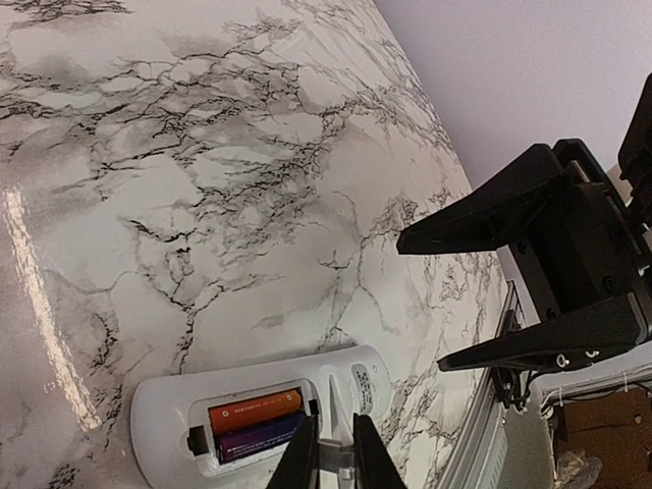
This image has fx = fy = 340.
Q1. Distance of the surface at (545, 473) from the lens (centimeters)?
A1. 53.9 centimeters

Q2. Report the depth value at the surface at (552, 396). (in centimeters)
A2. 61.4 centimeters

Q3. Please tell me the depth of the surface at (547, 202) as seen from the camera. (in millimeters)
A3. 140 millimeters

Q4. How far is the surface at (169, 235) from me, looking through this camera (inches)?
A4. 5.3 inches

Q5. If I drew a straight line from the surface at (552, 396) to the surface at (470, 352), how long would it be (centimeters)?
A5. 72.9 centimeters

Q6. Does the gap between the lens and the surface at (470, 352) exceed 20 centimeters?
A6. no

